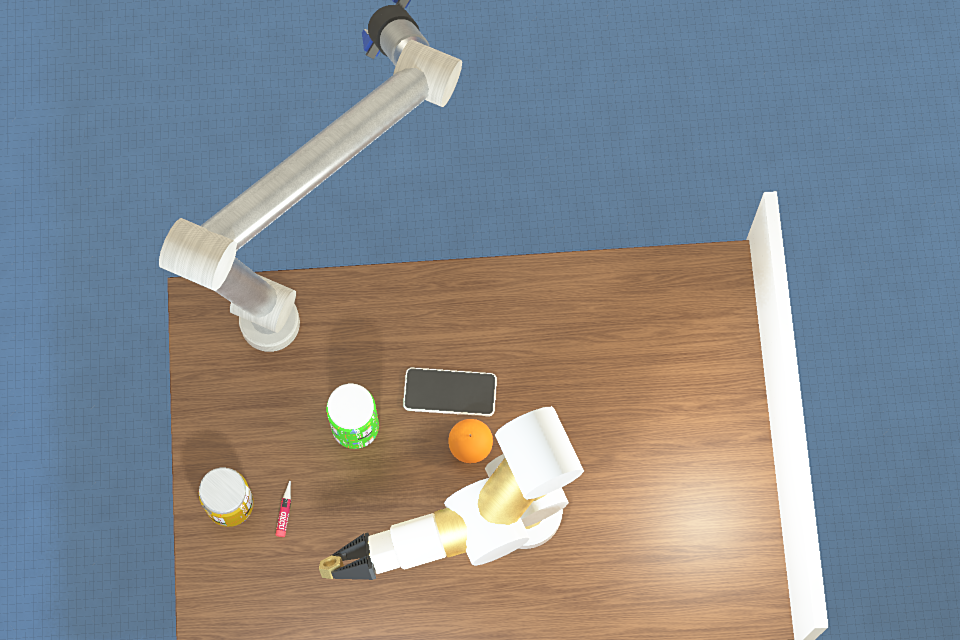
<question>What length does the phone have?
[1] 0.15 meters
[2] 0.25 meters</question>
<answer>1</answer>
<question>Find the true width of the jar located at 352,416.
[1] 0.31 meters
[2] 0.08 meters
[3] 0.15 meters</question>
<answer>2</answer>
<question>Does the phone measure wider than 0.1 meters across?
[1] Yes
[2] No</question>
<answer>2</answer>
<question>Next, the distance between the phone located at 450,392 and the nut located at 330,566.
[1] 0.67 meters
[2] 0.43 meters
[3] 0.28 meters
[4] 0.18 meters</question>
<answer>2</answer>
